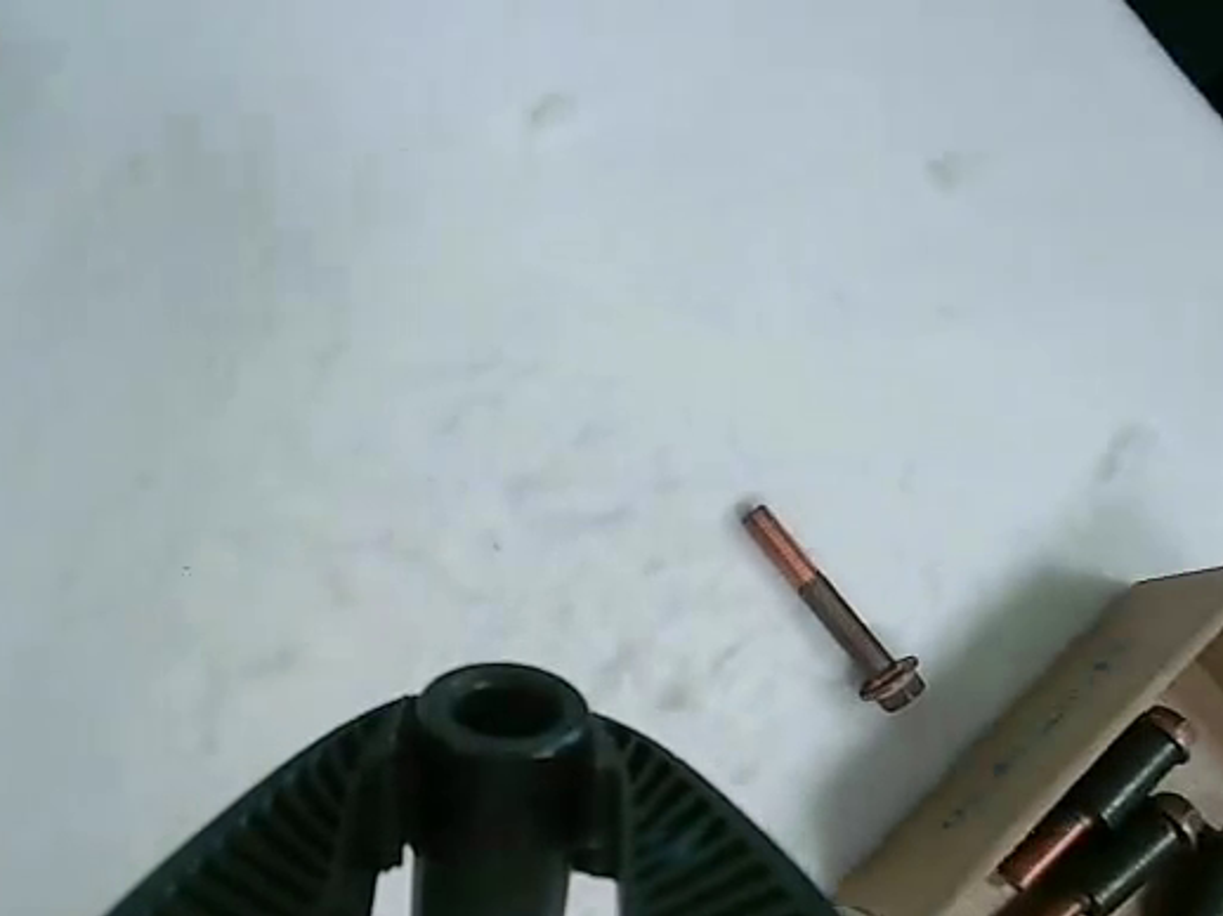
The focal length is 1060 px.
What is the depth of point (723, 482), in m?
0.326
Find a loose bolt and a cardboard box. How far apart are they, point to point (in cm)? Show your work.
Loose bolt: pixel (832, 605), depth ~ 31.8 cm
Cardboard box: pixel (1037, 756), depth ~ 29.4 cm
Difference across the image ~ 6.4 cm
Depth difference = 31.8 - 29.4 = 2.4 cm
Straight-line distance = sqrt(difference across the image**2 + depth difference**2) = sqrt(6.4**2 + 2.4**2) = 6.8 cm
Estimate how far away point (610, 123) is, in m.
0.333
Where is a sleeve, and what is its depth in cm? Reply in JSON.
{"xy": [496, 910], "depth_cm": 12.7}
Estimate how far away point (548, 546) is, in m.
0.315
